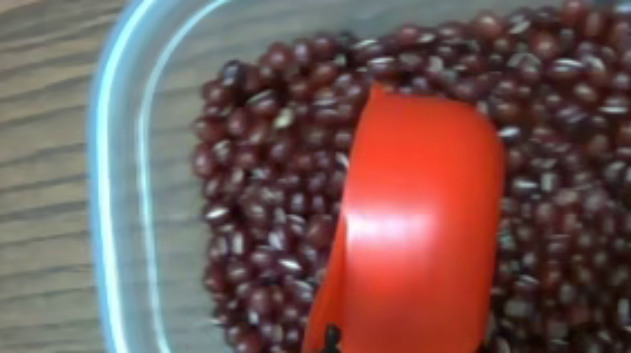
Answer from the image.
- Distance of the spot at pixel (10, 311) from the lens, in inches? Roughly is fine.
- Approx. 9 in.
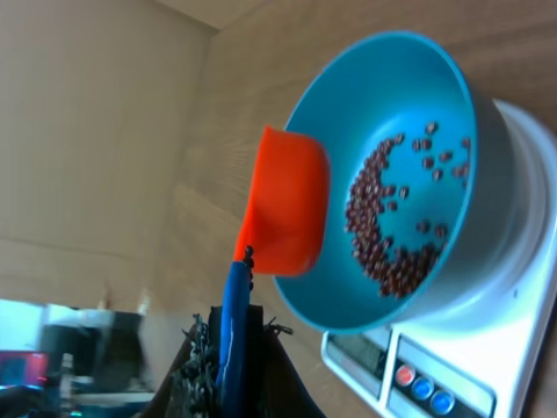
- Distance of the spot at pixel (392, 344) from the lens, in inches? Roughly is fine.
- Approx. 11 in.
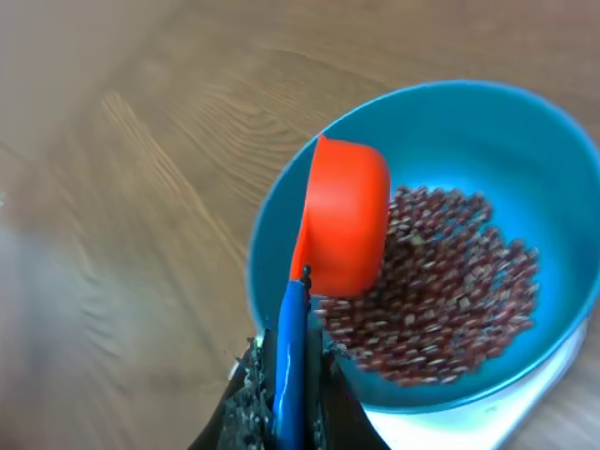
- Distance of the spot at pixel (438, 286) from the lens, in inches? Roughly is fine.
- Approx. 8 in.
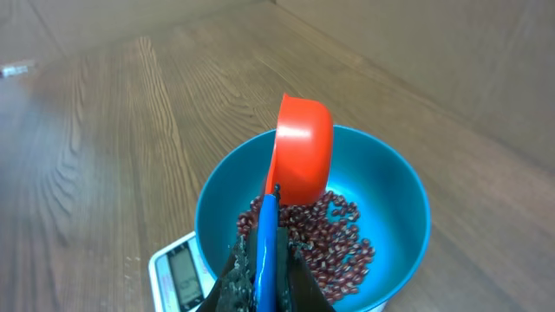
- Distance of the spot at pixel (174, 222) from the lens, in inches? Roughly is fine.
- Approx. 13 in.
